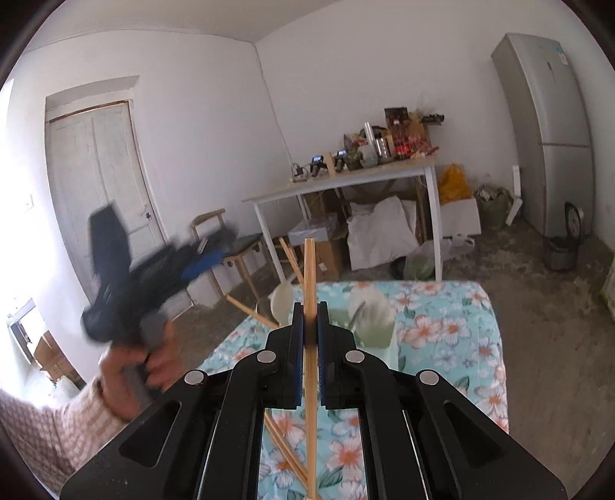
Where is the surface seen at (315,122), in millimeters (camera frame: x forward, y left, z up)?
(2070, -12, 1299)

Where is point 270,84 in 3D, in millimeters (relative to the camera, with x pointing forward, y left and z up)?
(2077, 479, 1864)

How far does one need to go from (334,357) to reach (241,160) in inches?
87.32

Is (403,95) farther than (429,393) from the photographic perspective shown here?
Yes

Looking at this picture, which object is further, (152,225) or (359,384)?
(152,225)

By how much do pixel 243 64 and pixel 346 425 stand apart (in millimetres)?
2885

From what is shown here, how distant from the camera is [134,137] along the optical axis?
1242 millimetres

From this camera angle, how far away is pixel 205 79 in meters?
1.573

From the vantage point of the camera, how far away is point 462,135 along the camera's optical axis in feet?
5.022

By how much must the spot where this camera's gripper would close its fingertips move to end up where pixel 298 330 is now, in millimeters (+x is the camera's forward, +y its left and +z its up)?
(-28, 8, 3)

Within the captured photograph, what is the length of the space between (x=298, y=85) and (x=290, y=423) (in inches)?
101.84

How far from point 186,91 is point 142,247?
136.9 centimetres

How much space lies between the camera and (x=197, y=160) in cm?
166.4

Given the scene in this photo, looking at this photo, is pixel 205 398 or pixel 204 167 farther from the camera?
pixel 204 167

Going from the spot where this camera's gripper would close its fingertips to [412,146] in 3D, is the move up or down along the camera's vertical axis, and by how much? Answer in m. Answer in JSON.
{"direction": "up", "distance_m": 0.756}

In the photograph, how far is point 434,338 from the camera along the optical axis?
0.330 metres

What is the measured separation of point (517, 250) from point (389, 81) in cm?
171.7

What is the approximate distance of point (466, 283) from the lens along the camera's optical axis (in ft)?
1.411

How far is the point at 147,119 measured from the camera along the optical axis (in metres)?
1.274

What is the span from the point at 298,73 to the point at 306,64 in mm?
137

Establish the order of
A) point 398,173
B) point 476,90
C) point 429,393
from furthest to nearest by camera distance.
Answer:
point 476,90, point 398,173, point 429,393

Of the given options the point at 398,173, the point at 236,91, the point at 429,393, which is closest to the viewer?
the point at 429,393

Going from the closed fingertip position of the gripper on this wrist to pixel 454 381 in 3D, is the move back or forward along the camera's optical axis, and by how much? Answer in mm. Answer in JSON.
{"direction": "forward", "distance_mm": 121}

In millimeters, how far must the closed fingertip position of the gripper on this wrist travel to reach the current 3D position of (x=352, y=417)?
231

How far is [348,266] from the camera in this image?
1759 millimetres

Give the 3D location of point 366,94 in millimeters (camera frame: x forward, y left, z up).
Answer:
(1745, -475, 1438)

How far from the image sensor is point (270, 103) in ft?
7.130
